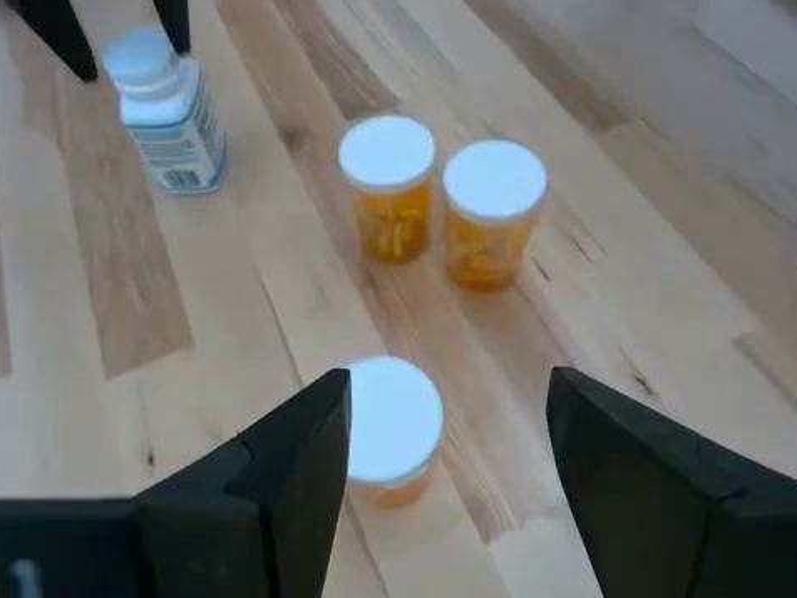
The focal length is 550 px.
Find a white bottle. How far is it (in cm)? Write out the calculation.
Location: (171, 123)
Edge pixels: (126, 127), (209, 95)
Apparent span = √((209 - 126)² + (127 - 95)²) = 89 px
True span ≈ 4.8 cm
Depth = focal length × true span / apparent span = 550 × 4.8 / 89 = 29.7 cm
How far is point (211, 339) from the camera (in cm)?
28.3
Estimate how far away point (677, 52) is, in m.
0.379
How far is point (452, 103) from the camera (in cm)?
36.4
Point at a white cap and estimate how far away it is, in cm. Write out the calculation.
Location: (496, 171)
Edge pixels: (444, 182), (546, 182)
Apparent span = 546 - 444 = 102 px
True span ≈ 4.4 cm
Depth = focal length × true span / apparent span = 550 × 4.4 / 102 = 23.7 cm
